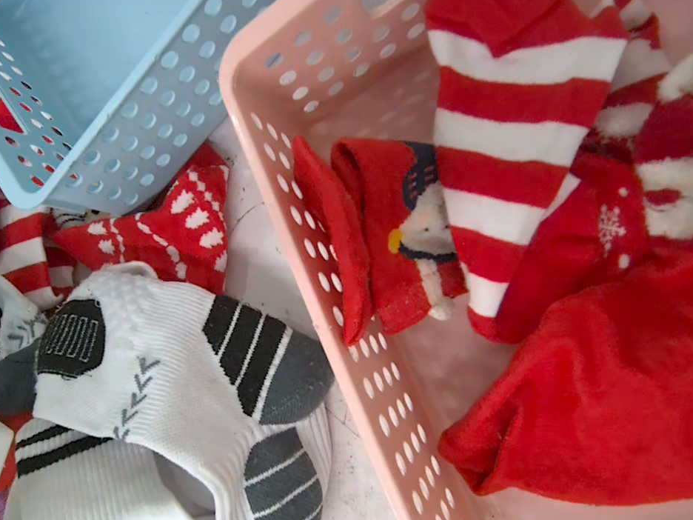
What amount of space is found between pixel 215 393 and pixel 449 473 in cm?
12.1

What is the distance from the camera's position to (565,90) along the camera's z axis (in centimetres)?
20.0

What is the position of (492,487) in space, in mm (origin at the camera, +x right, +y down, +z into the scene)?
(59, 89, 213)

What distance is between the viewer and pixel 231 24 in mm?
243

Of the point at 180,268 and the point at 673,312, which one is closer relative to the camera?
the point at 673,312

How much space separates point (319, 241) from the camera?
0.23 meters

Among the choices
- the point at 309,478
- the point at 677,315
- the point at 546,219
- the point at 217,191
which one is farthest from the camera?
the point at 217,191

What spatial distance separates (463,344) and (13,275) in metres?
0.28

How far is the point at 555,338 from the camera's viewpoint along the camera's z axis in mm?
195

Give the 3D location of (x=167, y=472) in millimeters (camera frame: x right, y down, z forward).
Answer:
(-97, 107, 250)

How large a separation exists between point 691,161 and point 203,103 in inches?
8.52

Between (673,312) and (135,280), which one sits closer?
(673,312)

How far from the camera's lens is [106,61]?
32.5 cm

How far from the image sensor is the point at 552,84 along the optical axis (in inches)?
7.91

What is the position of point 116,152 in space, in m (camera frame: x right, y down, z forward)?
(-0.119, -0.051, 0.246)

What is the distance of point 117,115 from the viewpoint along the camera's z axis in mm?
228

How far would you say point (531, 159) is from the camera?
0.657ft

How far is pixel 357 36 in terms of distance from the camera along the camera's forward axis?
23.9 cm

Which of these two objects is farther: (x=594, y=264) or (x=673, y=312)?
(x=594, y=264)

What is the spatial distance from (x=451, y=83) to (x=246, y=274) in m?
0.15

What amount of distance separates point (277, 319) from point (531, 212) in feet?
0.42

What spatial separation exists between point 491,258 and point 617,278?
0.06 meters

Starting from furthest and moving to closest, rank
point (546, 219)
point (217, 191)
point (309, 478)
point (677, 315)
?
point (217, 191) > point (309, 478) > point (546, 219) > point (677, 315)
